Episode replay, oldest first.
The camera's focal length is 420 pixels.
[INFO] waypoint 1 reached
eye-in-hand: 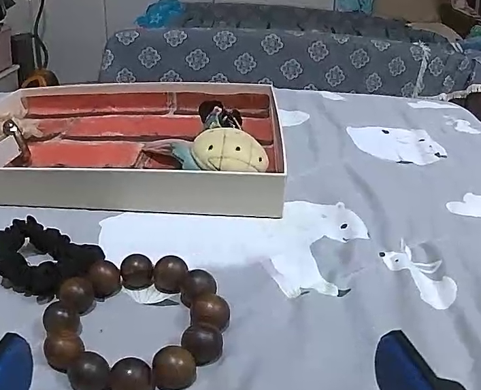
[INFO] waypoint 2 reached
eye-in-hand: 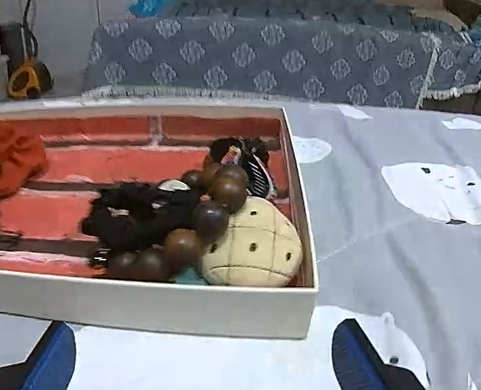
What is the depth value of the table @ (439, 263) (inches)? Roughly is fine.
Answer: 10 in
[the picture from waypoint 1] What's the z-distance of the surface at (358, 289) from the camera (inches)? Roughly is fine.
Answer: 9 in
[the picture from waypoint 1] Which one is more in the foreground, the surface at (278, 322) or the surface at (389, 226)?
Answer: The surface at (278, 322)
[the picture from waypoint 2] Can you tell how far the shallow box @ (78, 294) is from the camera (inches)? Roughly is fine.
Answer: 7 in
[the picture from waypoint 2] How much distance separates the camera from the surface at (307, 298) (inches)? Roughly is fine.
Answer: 7 in
